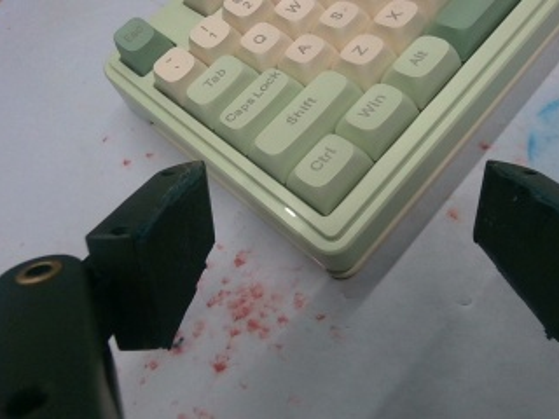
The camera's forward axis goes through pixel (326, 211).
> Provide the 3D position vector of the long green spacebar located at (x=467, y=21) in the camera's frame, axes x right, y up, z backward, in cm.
4.6, 6.3, -12.3
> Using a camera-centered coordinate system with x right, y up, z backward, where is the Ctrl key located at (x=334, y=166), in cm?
0.2, 1.3, -11.2
